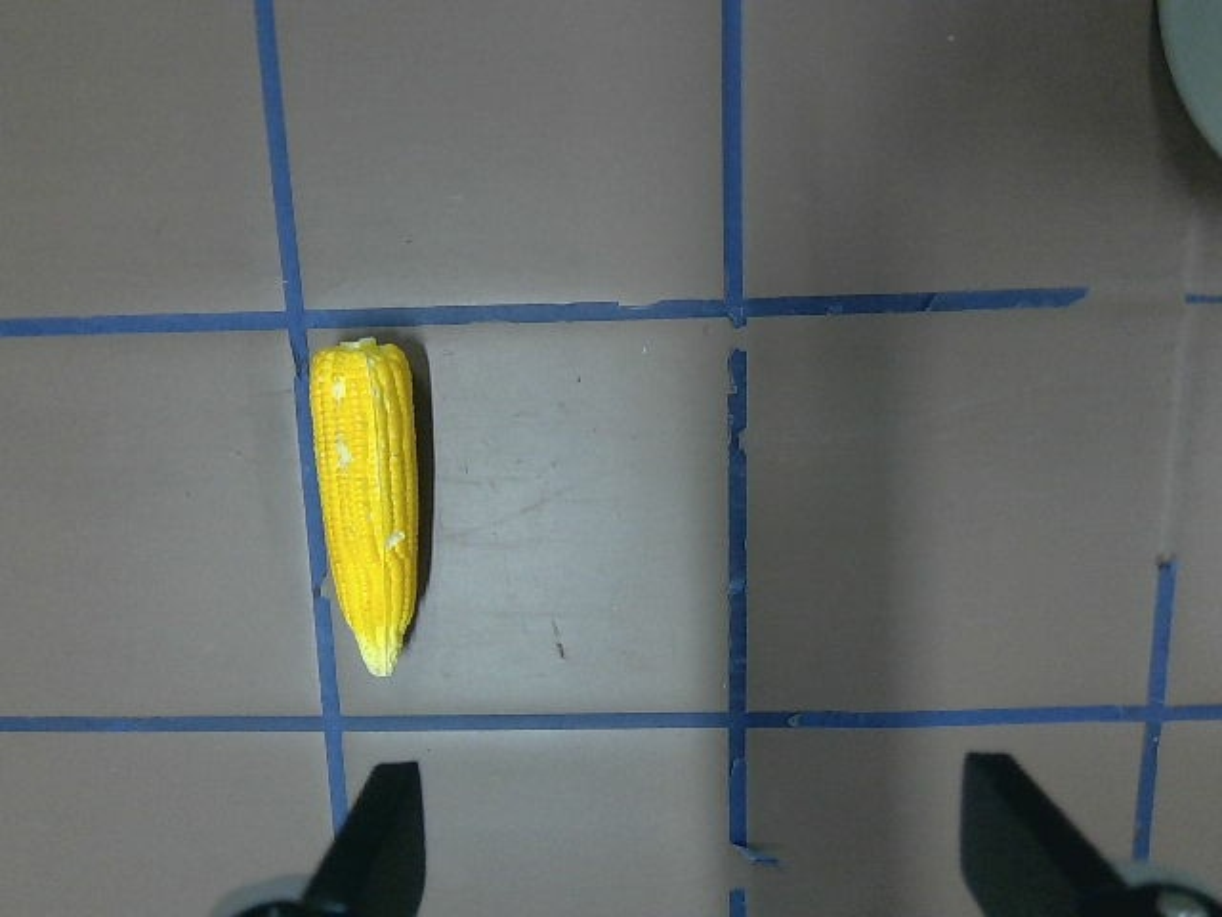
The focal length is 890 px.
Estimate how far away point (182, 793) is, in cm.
54.1
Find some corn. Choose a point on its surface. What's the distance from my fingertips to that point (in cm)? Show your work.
Where the fingertips would meet: at (684, 779), depth ~ 16.0 cm
Corn: at (358, 381), depth ~ 44.3 cm
Forward = object depth - fingertip depth = 44.3 - 16.0 = 28.3 cm
Right of the fingertips ~ -14.2 cm
Down from the fingertips ~ -9.8 cm
Distance = sqrt(forward**2 + right**2 + down**2) = sqrt(28.3**2 + (-14.2)**2 + (-9.8)**2) = 33.1 cm
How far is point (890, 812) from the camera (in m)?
0.529
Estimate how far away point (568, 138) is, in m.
0.460
